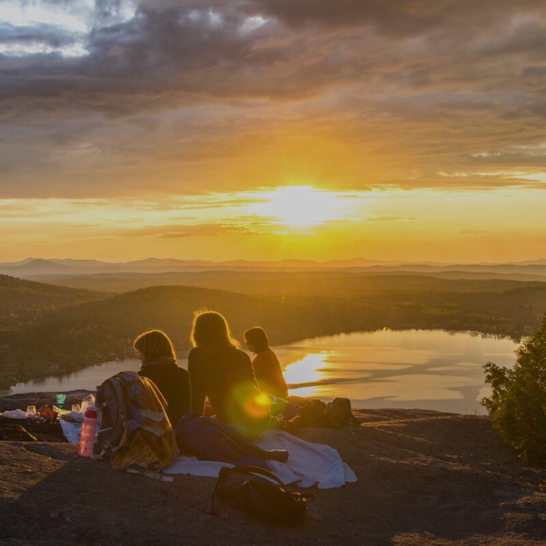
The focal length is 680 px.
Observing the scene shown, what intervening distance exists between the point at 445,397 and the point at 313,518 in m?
22.1

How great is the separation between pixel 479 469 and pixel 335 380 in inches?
887

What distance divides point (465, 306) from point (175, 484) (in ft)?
223

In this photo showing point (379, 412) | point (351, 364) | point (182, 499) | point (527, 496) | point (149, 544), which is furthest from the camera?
point (351, 364)

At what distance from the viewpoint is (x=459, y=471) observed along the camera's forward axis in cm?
916

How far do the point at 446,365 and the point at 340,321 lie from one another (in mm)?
22744

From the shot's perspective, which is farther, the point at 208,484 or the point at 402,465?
the point at 402,465

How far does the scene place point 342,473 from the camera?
8.23 metres

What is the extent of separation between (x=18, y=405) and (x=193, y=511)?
23.2 ft

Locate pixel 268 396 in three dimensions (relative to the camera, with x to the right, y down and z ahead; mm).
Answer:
(-65, 1824, 10078)

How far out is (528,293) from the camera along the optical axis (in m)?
76.4

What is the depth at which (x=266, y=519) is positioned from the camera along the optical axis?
643 cm

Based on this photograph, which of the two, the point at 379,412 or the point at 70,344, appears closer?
the point at 379,412

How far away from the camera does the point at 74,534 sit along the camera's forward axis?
564cm

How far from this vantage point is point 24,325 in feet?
146

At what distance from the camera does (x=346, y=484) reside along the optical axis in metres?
8.22

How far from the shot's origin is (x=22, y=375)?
3278cm

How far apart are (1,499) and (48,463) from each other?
1.20 metres

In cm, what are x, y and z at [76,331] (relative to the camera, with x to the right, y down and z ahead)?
(-1213, 361, 4231)

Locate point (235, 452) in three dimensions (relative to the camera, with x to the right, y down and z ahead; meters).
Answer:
(-0.43, 2.05, 7.82)

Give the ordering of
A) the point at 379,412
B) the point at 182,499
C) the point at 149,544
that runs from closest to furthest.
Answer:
the point at 149,544, the point at 182,499, the point at 379,412

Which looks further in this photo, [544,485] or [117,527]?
[544,485]

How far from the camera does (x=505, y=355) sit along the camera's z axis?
135ft
